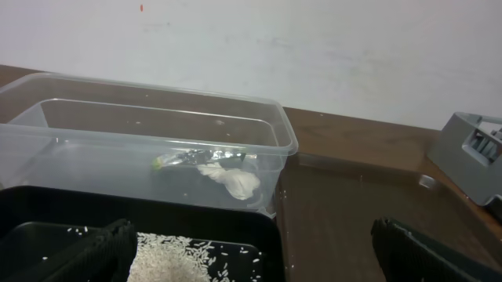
Input: Tell me whether the brown tray located at x=337, y=194 sits left of the fingers. Answer in JSON.
Output: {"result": false}
Input: How far is the black tray located at x=41, y=211 from where the fingertips are in centimetres? Answer in JSON.
Output: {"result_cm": 26.7}
Input: how far in front of the tool tip is the brown tray located at x=337, y=194, along the approach
(Unit: centimetres) Answer in JSON.
Output: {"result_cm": 23.1}
